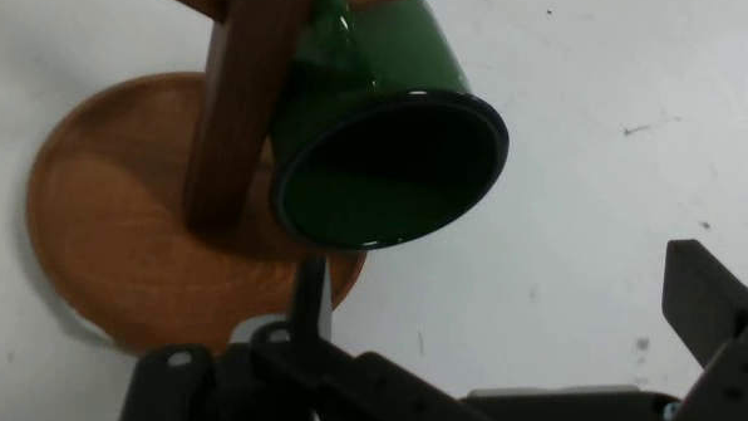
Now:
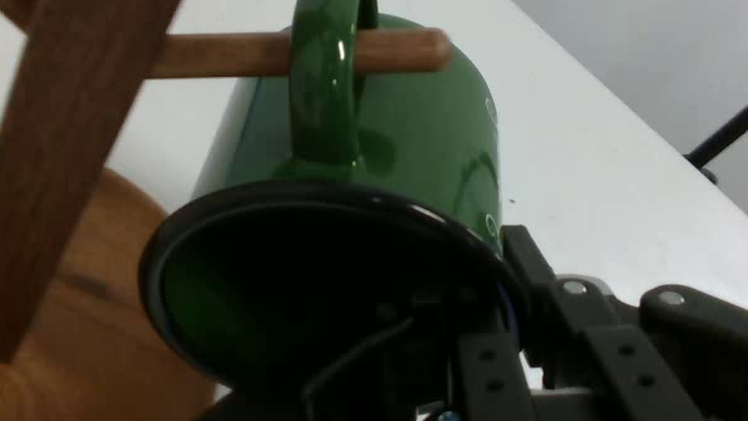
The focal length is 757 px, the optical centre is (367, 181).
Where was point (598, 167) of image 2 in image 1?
out of view
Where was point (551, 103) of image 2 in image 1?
out of view
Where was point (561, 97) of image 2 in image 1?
out of view
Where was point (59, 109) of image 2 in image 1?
[252, 65]
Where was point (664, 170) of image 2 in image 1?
out of view
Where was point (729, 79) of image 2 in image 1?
out of view
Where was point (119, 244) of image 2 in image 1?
hidden
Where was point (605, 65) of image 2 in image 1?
out of view
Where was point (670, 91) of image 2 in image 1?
out of view
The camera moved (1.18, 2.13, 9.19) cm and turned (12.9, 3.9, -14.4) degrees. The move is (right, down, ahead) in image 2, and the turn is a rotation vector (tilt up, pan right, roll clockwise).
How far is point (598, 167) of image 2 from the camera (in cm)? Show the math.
Match in image 1: out of view, so can't triangulate
Estimated depth ≈ 52.9 cm
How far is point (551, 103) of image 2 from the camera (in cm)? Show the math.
Match in image 1: out of view, so can't triangulate
Estimated depth ≈ 54.9 cm
